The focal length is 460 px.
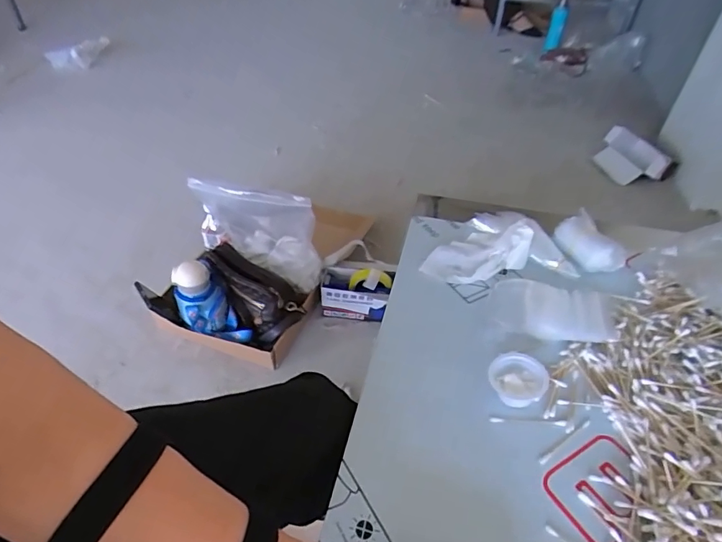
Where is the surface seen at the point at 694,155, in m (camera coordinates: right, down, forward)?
(1.098, -0.382, 1.514)

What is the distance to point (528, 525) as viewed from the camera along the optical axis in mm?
377

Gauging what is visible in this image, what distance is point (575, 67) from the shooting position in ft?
7.202

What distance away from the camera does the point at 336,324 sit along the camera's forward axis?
111.1cm

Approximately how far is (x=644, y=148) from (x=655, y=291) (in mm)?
1375

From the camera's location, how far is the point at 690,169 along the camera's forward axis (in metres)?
1.535

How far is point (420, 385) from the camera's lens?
47.8 cm

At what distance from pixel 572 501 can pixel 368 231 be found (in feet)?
3.393

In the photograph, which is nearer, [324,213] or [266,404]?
[266,404]

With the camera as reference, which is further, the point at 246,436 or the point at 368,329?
the point at 368,329

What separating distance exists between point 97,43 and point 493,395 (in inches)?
100.58

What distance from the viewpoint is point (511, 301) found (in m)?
0.523

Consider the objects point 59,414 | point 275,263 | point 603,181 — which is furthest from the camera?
point 603,181

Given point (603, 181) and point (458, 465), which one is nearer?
point (458, 465)

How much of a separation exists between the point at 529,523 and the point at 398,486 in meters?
0.110

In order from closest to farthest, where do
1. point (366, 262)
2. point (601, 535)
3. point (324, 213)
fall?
point (601, 535)
point (366, 262)
point (324, 213)

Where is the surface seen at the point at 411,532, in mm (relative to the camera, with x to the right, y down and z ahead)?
(41, 213, 374)

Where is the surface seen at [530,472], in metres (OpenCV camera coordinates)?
(0.150, 0.179, 0.408)

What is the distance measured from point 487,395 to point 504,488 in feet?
0.283

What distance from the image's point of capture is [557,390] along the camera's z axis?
46.0 centimetres

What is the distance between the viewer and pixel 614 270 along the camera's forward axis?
0.573m

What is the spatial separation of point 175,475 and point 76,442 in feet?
0.203

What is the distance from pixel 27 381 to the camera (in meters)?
0.237
